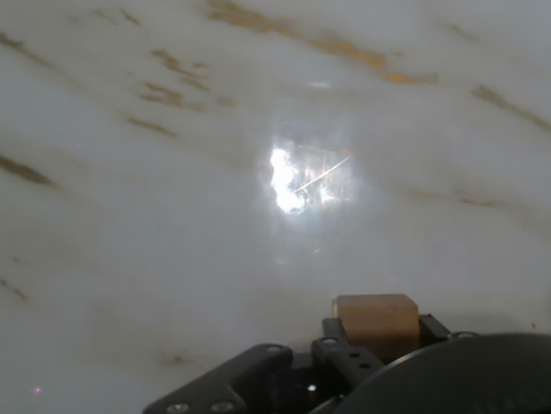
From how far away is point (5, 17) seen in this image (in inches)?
11.79

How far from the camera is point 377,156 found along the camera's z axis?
10.62 inches

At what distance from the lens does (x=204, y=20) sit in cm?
28.7

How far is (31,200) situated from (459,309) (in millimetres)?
233

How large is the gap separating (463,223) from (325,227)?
0.070 m

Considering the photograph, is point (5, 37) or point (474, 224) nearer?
point (474, 224)

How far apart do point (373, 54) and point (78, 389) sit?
0.233m

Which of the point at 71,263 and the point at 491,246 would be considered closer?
the point at 491,246

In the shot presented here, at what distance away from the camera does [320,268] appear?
267 mm

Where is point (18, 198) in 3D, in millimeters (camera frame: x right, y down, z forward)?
(-139, -5, 288)

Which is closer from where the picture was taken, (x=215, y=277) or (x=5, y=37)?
(x=215, y=277)

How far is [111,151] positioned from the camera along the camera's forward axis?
0.285m

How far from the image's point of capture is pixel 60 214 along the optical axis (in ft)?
0.933

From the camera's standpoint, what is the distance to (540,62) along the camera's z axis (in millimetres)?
265

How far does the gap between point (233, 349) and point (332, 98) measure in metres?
0.140

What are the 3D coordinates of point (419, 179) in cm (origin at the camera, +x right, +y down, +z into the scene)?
(7.4, -1.4, 26.6)

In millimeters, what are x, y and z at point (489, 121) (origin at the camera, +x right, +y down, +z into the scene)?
(110, -44, 265)

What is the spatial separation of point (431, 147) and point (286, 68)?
87mm

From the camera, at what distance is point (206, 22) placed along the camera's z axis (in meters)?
0.287

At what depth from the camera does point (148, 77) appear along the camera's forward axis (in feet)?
0.941

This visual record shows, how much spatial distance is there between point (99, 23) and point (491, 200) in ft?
0.761
